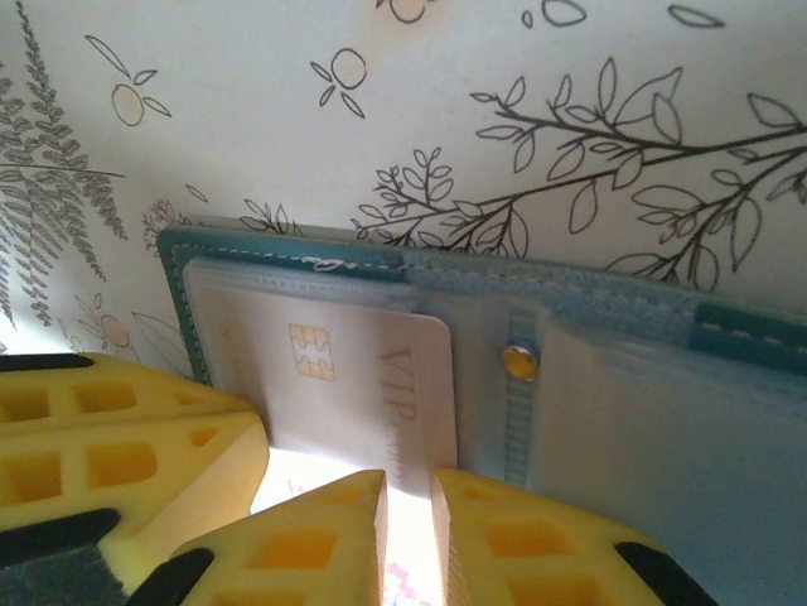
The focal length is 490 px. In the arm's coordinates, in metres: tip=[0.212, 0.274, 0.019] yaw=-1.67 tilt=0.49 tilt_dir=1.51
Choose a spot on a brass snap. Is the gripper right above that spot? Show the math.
Brass snap: at (520, 364)
Where the gripper would land: (416, 486)
Gap right in the picture ≈ 0.017 m
Gap up in the picture ≈ 0.032 m
Picture right, in the arm's axes = (cos(yaw), sin(yaw)) = (cos(-1.67), sin(-1.67)) = (-0.099, -0.995)
Picture up, in the arm's axes = (-sin(yaw), cos(yaw)) = (0.995, -0.099)
Move = gap right × picture right + gap up × picture up = 0.017 × (-0.099, -0.995) + 0.032 × (0.995, -0.099) = (0.030, -0.020) m
New position = tip + move = (0.212, 0.274) + (0.030, -0.020) = (0.242, 0.254) m
Length of the move = √(0.030² + (-0.020)²) = 0.036 m
Lined up (within 0.02 m)? 0.036 ≥ 0.02, so no
